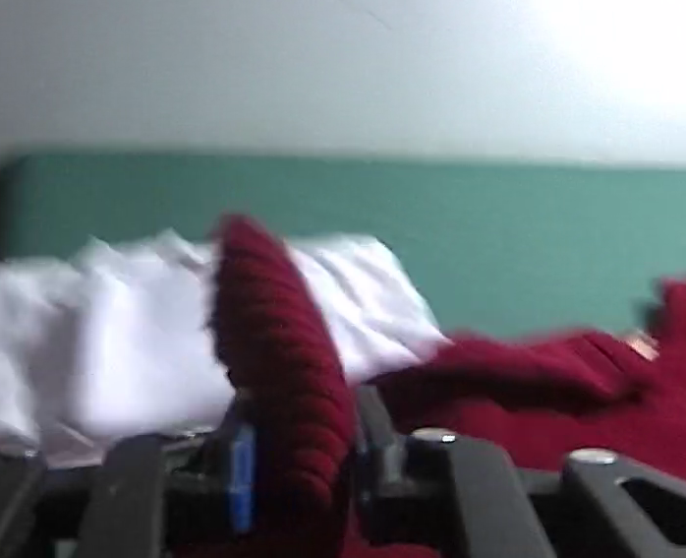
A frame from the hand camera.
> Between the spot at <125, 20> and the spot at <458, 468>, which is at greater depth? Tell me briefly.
The spot at <125, 20> is further.
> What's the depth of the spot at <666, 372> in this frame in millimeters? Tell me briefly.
I'd estimate 466 mm.
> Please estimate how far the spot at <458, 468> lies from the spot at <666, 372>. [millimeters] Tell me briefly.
Estimated: 429 mm.
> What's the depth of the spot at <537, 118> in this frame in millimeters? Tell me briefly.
Approximately 669 mm.
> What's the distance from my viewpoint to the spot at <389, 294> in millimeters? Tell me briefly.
Roughly 413 mm from the viewpoint.
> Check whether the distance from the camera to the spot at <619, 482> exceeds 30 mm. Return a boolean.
true
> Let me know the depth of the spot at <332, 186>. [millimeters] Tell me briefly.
It's roughly 592 mm from the lens.
